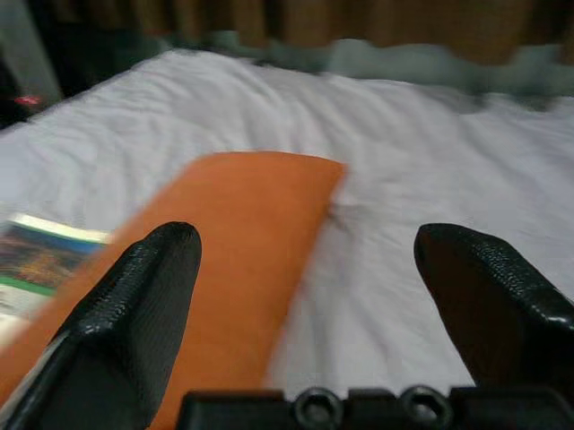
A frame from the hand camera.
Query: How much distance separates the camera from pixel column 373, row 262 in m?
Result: 0.421
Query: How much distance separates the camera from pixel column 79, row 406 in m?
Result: 0.054
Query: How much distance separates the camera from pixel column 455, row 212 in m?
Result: 0.486
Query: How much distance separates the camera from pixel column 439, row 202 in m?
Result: 0.503
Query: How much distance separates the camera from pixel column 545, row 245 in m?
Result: 0.429
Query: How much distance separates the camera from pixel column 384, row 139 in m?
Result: 0.640
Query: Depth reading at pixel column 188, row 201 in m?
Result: 0.371
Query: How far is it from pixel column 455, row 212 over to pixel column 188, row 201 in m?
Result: 0.344
